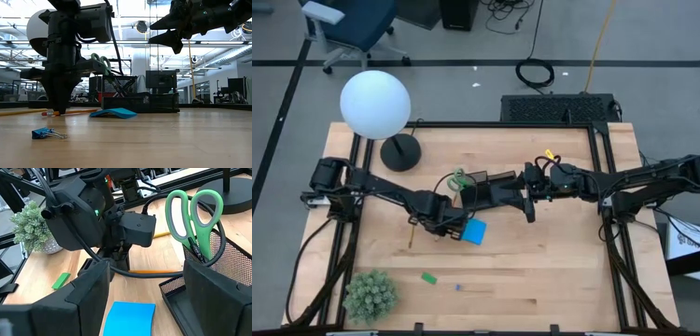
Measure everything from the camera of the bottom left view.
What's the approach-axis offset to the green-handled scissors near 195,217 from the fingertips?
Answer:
Roughly 13.6 cm.
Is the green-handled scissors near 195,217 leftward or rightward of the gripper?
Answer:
Right.
